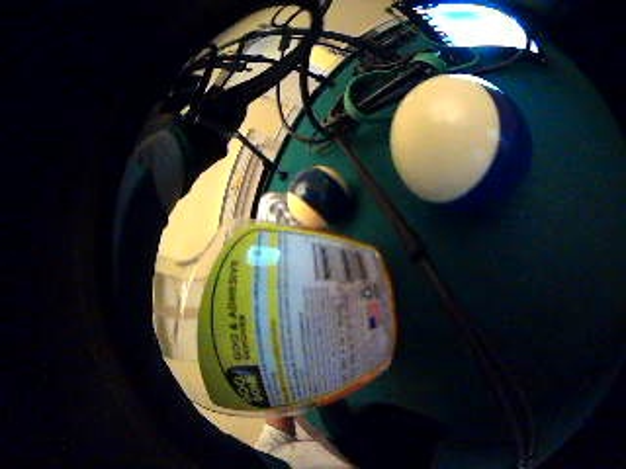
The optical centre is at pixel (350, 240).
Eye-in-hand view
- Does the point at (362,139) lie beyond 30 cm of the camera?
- No.
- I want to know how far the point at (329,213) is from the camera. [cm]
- 12.1 cm.
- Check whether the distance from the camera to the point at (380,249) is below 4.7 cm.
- No.
